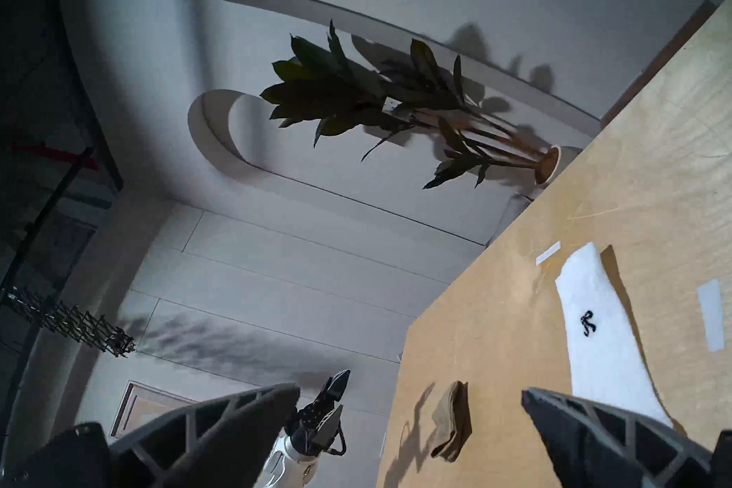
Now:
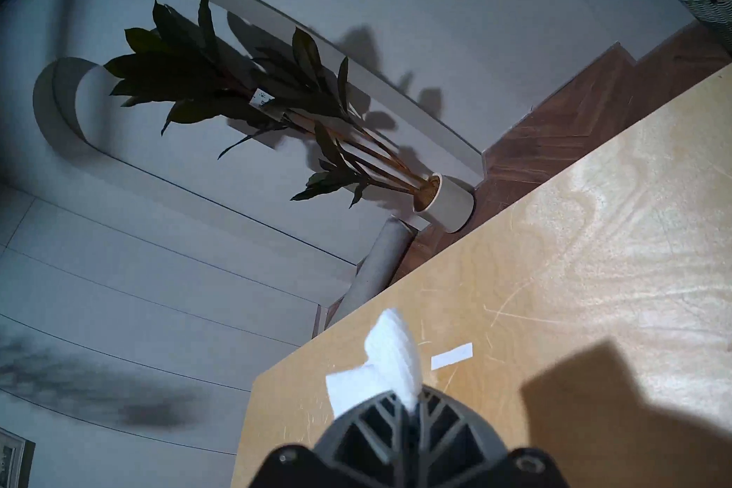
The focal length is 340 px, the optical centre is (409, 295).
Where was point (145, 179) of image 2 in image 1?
[299, 187]
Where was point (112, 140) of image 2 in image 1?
[266, 156]
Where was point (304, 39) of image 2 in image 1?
[420, 47]
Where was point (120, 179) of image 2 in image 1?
[279, 189]
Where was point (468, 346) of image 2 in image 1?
[557, 243]
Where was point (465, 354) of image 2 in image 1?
[555, 249]
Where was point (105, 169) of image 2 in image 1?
[265, 182]
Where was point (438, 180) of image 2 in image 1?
[556, 151]
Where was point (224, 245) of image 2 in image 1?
[368, 237]
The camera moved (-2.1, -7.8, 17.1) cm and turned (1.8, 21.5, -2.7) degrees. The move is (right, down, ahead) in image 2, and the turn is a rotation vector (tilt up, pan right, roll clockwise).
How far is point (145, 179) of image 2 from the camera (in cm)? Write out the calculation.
In image 1: (299, 187)
Lens distortion: too large to triangulate
Estimated depth ≈ 185.5 cm
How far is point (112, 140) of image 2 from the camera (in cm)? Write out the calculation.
In image 1: (266, 156)
Lens distortion: too large to triangulate
Estimated depth ≈ 165.5 cm
